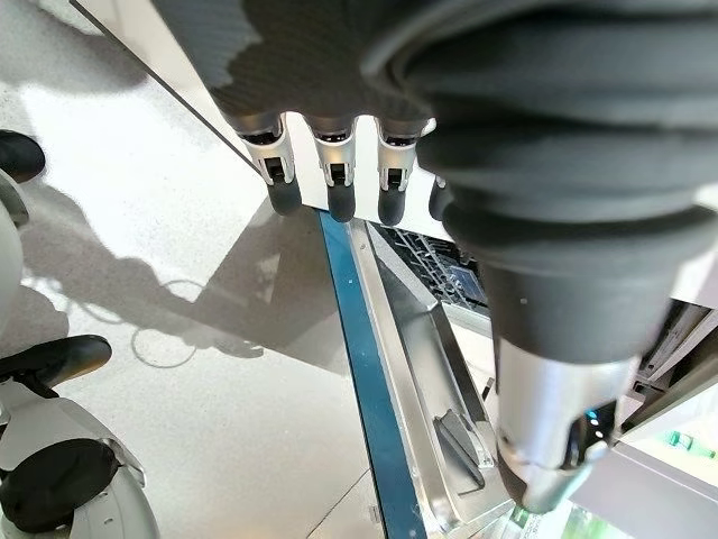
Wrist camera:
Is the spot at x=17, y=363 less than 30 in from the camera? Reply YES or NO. YES.
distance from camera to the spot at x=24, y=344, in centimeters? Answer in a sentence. The distance from the camera to the spot at x=24, y=344 is 54.2 cm.
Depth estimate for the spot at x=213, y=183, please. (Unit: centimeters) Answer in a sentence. Looking through the camera, the spot at x=213, y=183 is about 65.8 cm away.
